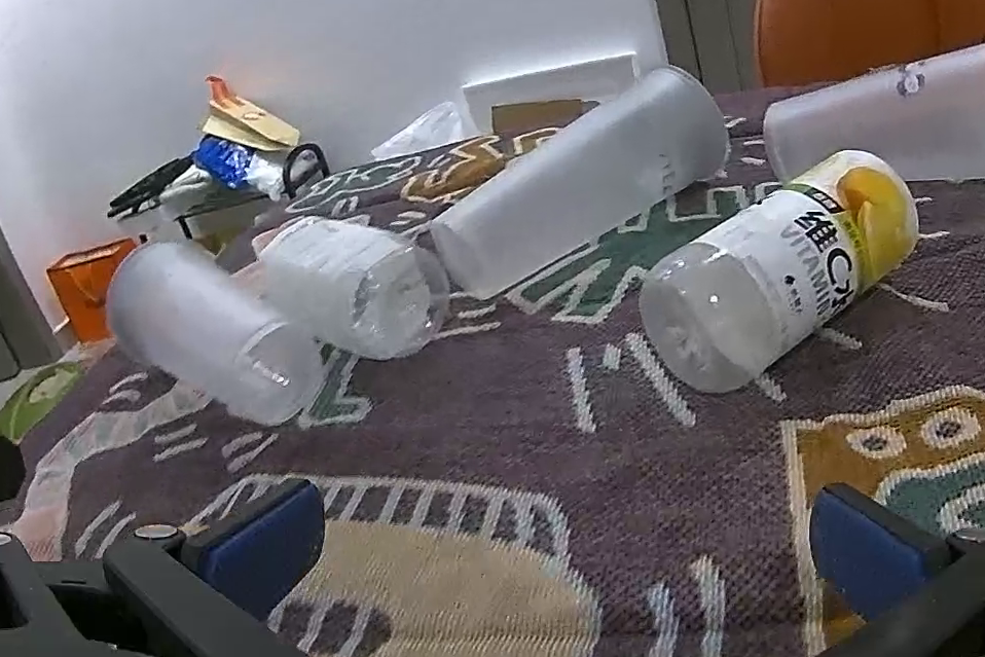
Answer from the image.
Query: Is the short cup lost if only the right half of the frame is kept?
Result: No.
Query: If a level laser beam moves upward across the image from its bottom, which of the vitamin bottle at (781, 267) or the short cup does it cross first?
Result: The vitamin bottle.
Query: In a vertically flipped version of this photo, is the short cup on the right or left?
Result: Right.
